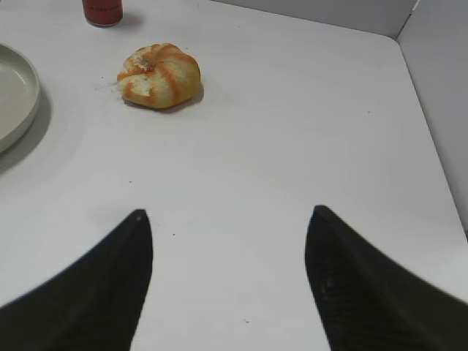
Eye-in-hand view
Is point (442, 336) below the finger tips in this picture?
Yes

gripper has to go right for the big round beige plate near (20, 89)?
No

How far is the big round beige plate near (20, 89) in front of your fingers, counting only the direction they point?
33.9 cm

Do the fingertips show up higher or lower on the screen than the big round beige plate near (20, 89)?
Lower

